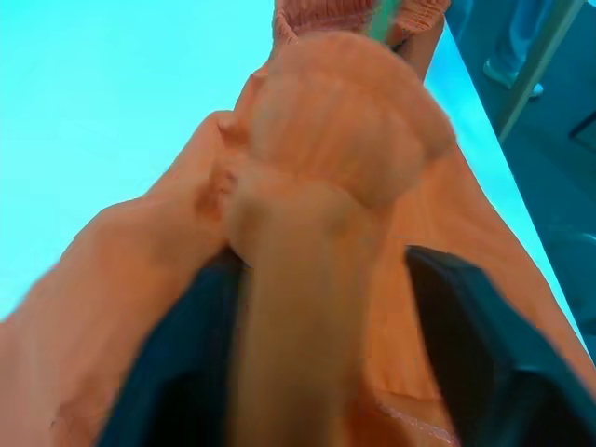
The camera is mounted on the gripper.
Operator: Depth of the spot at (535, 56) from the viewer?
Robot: About 65.6 cm
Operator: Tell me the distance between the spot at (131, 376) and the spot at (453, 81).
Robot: About 32.8 cm
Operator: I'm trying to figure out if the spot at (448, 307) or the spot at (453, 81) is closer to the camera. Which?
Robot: The spot at (448, 307)
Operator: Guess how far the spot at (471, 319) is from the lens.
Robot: About 7.0 cm
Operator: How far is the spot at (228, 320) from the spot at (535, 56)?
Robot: About 80.5 cm
